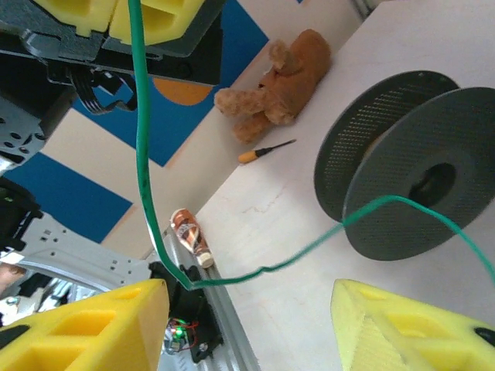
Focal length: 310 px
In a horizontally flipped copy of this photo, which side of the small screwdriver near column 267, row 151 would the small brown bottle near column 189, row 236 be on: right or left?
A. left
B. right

B

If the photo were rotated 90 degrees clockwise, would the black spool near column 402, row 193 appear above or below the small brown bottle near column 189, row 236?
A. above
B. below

B

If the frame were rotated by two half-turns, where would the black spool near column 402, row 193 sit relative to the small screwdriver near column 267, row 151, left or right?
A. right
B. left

A

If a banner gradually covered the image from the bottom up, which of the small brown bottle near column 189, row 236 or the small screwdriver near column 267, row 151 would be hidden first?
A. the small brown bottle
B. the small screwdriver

A

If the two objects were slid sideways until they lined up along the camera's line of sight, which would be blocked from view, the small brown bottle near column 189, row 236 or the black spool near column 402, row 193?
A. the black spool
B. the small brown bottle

B

